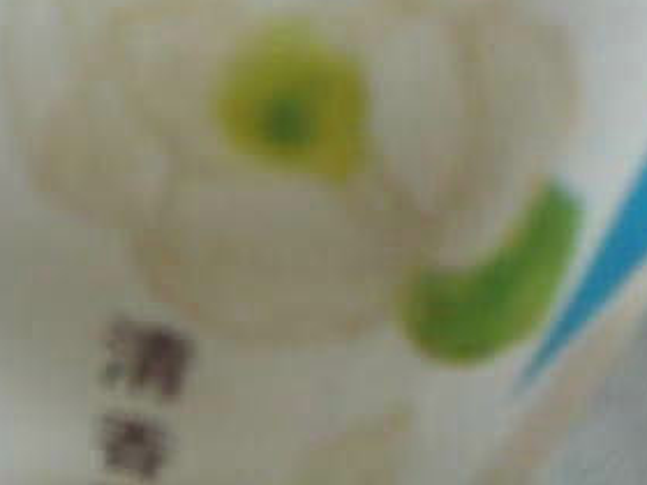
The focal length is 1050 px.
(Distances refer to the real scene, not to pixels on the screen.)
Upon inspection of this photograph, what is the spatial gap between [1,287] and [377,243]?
20mm

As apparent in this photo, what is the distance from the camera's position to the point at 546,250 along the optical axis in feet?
0.343

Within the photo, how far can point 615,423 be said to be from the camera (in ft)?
0.920

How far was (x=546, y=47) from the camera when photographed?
0.097 metres

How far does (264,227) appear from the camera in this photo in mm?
49

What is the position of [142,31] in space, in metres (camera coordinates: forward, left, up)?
(0.051, 0.009, 0.010)

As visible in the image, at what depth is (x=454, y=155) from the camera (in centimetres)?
7.1

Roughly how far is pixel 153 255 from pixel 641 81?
0.281ft

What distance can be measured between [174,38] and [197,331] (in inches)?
0.59

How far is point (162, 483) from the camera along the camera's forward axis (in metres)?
0.051

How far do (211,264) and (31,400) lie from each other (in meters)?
0.011

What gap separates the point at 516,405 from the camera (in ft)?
0.437

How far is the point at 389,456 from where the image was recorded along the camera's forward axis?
0.182 feet

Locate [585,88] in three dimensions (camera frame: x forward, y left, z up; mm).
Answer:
(109, -26, 15)

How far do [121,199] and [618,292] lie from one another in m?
0.108

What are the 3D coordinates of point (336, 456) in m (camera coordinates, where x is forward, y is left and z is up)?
(0.053, -0.001, -0.011)

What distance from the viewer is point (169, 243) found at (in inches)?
1.82
